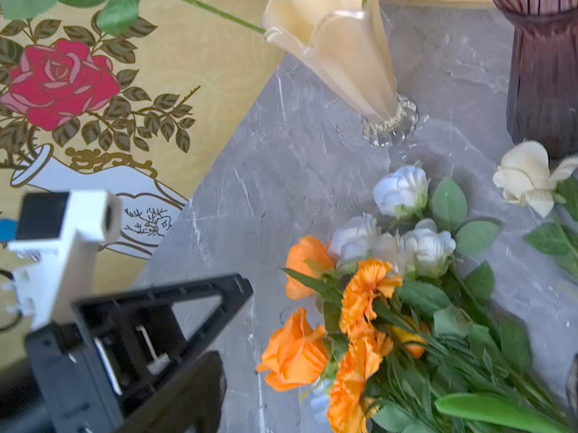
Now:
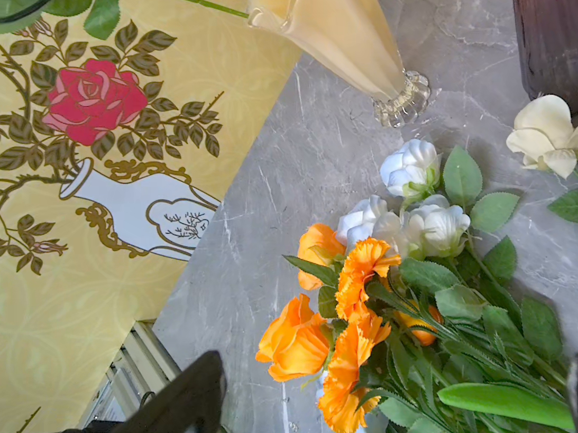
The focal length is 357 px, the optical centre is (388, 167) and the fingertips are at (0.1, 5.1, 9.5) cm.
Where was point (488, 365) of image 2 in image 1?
[475, 377]
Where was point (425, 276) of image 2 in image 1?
[420, 296]
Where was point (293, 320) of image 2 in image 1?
[296, 333]
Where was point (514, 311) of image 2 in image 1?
[493, 329]
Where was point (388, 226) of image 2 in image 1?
[387, 247]
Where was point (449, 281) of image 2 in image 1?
[442, 301]
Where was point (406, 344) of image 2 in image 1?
[399, 358]
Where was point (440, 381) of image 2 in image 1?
[432, 391]
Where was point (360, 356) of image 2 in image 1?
[368, 369]
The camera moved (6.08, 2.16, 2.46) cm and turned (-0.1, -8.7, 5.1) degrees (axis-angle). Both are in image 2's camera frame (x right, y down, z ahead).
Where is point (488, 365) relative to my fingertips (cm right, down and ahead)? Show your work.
In image 1: (475, 377)
Lens distortion: small
Corrected for the turn = (475, 377) rotated by (0.1, 8.7, -5.1) degrees = (555, 376)
Shift in x = 555 − 488 = 67 px
Pixels from centre = 555 − 388 = 167 px
Depth = (focal length × move right − pixels from centre × move ahead) / shift = (357 × 6.08 − 167 × 2.46) / 67 = (2170.56 − 410.82) / 67 = 1759.74 / 67 = 26.3 cm
Right of the camera ≈ 7.3 cm
Down from the camera ≈ 13.6 cm
Offset = (right, down, depth) − fingertips = (7.3, 13.6, 26.3) − (0.1, 5.1, 9.5) = (7.2, 8.5, 16.8) cm
Would the fingertips close on that exact spot? no
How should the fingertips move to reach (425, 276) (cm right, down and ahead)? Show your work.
In image 1: (420, 296)
Lens distortion: small
Corrected for the turn = (420, 296) rotated by (0.1, 8.7, -5.1) degrees = (488, 293)
Shift in x = 488 − 425 = 63 px
Pixels from centre = 488 − 388 = 100 px
Depth = (focal length × move right − pixels from centre × move ahead) / shift = (357 × 6.08 − 100 × 2.46) / 63 = (2170.56 − 246) / 63 = 1924.56 / 63 = 30.5 cm
Right of the camera ≈ 3.2 cm
Down from the camera ≈ 8.7 cm
Offset = (right, down, depth) − fingertips = (3.2, 8.7, 30.5) − (0.1, 5.1, 9.5) = (3.1, 3.6, 21.0) cm
Would the fingertips close on that exact spot? no
